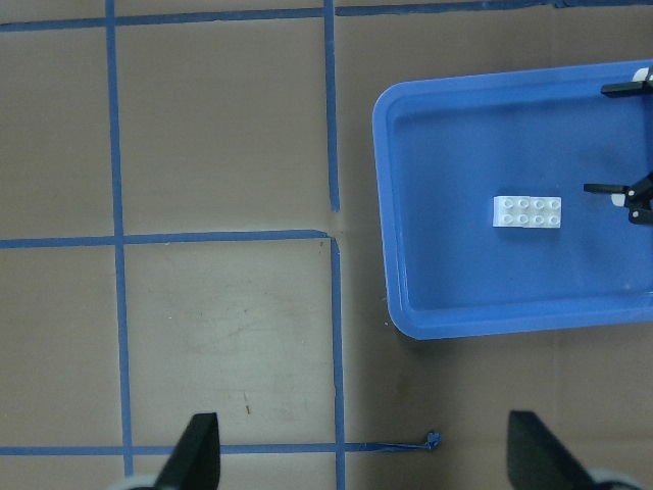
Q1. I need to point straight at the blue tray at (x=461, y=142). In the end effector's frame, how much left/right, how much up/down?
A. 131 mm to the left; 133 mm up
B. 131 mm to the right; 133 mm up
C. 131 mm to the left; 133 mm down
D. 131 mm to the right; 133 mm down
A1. B. 131 mm to the right; 133 mm up

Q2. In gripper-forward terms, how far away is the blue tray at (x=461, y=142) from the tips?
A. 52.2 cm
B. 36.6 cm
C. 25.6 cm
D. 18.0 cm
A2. B. 36.6 cm

